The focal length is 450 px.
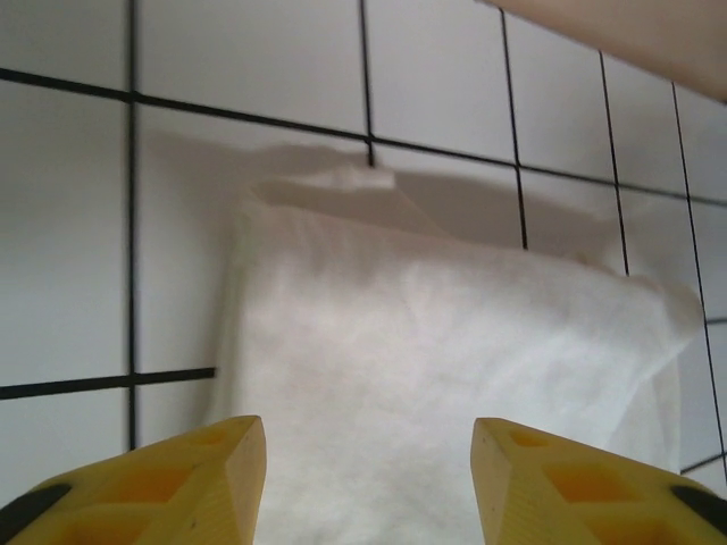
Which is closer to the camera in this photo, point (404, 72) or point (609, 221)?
point (404, 72)

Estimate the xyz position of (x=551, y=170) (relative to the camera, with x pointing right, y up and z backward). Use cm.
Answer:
(11.6, 6.4, -27.4)

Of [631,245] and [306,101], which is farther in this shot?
[631,245]

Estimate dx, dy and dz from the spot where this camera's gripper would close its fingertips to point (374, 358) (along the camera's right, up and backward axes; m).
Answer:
(0.003, 0.004, -0.072)

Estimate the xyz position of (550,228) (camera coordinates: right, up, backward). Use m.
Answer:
(0.113, 0.028, -0.267)

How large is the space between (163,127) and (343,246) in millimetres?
80

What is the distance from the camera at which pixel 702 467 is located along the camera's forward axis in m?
0.32

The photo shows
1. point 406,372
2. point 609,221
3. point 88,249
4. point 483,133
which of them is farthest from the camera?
point 609,221

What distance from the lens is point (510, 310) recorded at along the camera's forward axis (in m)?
0.18

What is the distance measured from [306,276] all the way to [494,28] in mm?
207

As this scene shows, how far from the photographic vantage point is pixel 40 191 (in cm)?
14.3

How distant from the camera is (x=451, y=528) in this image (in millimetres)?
190

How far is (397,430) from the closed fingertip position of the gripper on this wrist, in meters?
0.09

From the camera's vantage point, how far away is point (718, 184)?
1.269 ft

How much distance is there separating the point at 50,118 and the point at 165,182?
39mm

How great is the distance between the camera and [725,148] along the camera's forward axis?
401 millimetres

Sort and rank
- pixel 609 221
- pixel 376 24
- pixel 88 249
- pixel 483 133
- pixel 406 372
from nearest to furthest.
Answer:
pixel 88 249, pixel 406 372, pixel 376 24, pixel 483 133, pixel 609 221

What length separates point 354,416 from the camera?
0.17m

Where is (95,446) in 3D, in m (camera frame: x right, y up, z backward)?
(-0.085, -0.055, -0.143)

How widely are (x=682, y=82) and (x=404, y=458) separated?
1.304 ft

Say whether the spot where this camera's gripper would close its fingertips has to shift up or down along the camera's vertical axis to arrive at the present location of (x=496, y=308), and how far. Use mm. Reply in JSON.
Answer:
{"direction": "up", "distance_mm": 21}

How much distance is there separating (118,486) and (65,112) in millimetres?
135

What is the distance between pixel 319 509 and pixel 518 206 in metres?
0.19

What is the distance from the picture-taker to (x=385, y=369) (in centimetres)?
16.8

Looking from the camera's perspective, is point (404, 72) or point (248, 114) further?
point (404, 72)

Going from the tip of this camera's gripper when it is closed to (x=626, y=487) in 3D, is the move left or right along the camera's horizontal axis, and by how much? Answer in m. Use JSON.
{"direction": "right", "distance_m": 0.037}

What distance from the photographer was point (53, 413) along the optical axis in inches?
5.44
